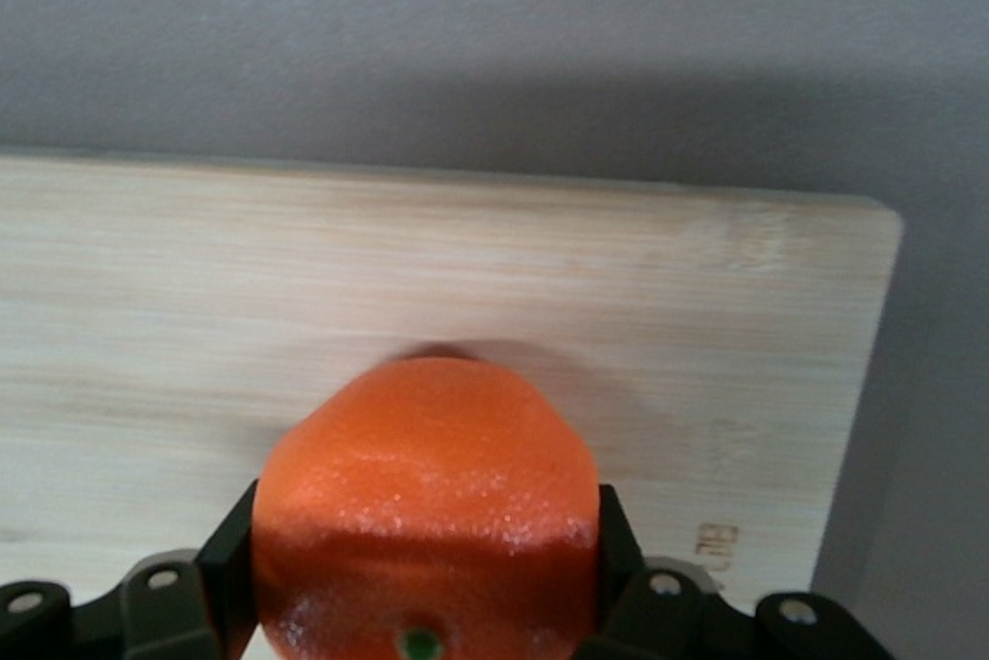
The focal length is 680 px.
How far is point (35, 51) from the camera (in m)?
0.158
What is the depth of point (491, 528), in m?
0.118
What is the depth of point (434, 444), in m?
0.125
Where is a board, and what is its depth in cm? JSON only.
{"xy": [173, 288], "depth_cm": 16.1}
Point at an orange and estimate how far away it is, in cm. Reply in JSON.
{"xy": [425, 525], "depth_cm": 11.8}
